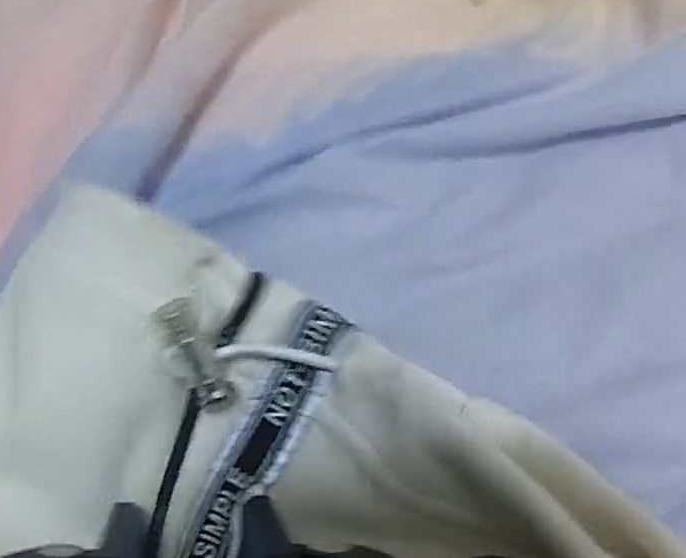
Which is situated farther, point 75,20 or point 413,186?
point 75,20

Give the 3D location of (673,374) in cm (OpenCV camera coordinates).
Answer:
(7.9, 2.0, 16.5)

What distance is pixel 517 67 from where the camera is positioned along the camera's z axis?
0.244 meters

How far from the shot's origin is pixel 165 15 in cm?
26.6

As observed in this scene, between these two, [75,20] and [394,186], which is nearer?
[394,186]

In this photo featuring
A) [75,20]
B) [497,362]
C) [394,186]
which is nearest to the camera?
[497,362]

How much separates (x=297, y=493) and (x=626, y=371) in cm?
8.5

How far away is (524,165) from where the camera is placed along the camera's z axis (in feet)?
0.718

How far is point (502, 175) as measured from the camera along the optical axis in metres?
0.216

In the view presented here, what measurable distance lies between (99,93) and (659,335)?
0.190 metres

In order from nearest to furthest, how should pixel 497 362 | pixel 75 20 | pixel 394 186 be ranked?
pixel 497 362 → pixel 394 186 → pixel 75 20

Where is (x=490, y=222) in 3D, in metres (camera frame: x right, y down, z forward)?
(0.041, -0.016, 0.203)

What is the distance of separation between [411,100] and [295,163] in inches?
1.74

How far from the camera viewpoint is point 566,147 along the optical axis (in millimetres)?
224

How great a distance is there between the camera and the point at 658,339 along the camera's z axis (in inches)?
6.76

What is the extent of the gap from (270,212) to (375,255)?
34 millimetres

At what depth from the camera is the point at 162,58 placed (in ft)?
0.778

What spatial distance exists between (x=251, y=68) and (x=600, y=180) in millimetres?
119

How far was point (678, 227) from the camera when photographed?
19.8 centimetres

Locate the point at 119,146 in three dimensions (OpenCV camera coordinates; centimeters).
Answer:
(-6.4, -4.0, 21.0)

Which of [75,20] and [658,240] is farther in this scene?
[75,20]

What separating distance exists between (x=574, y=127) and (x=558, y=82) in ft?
0.071

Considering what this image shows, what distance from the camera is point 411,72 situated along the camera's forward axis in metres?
0.244
